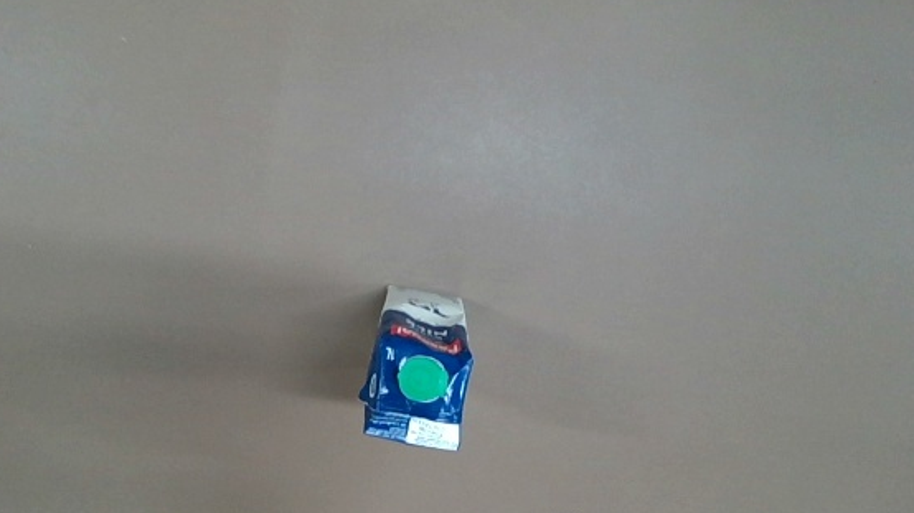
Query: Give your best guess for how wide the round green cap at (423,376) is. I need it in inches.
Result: Roughly 1.3 inches.
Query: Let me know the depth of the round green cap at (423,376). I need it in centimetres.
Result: The depth is 44.2 centimetres.
